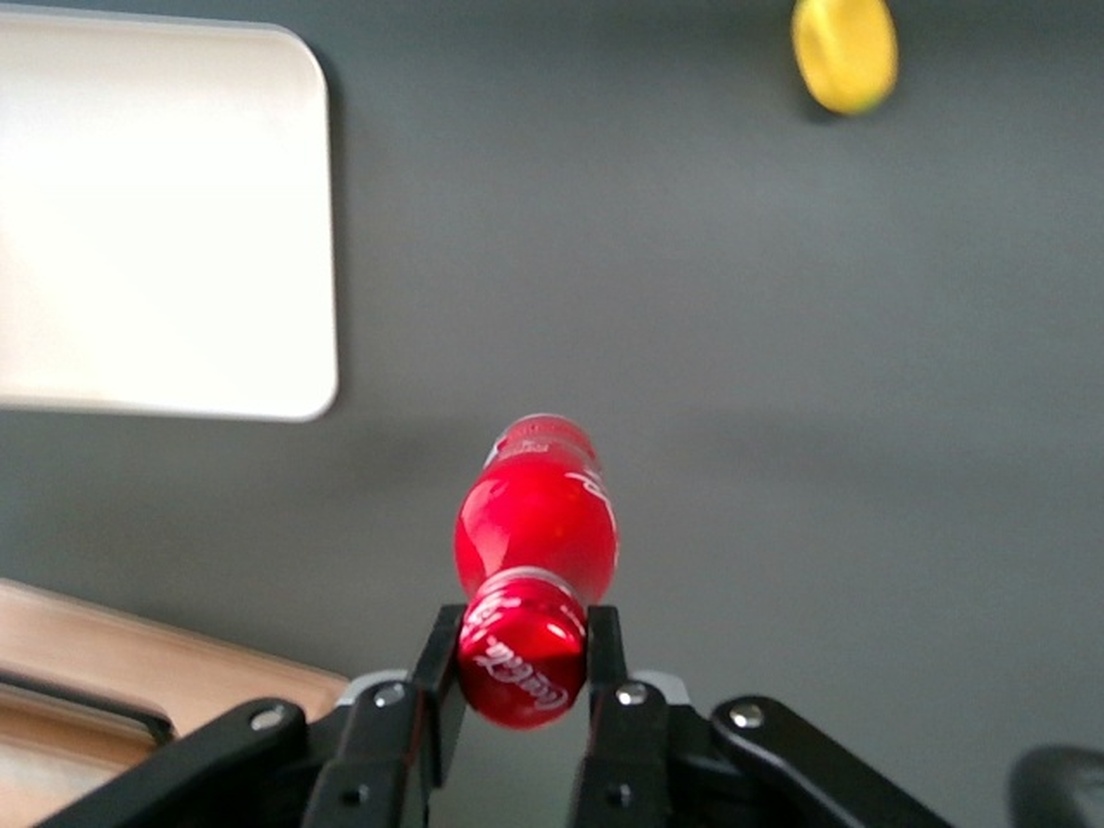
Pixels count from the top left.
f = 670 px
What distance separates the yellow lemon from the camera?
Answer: 41.4 centimeters
